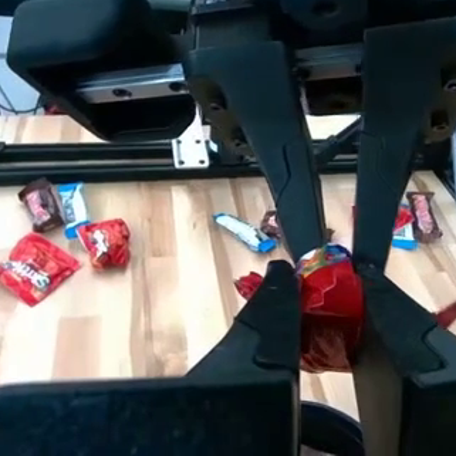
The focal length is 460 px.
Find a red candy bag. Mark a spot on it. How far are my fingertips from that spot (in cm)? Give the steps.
Where the fingertips would meet: at (325, 285), depth ~ 11.0 cm
Red candy bag: at (40, 264), depth ~ 52.5 cm
Ahead = object depth - fingertip depth = 52.5 - 11.0 = 41.5 cm
Right of the fingertips ~ -28.8 cm
Down from the fingertips ~ 5.0 cm
Straight-line distance = sqrt(ahead**2 + right**2 + down**2) = sqrt(41.5**2 + (-28.8)**2 + 5.0**2) = 50.8 cm
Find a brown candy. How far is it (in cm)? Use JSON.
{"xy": [37, 195], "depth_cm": 59.7}
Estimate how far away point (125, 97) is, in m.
0.15
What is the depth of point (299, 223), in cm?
12.0
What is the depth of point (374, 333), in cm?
7.2
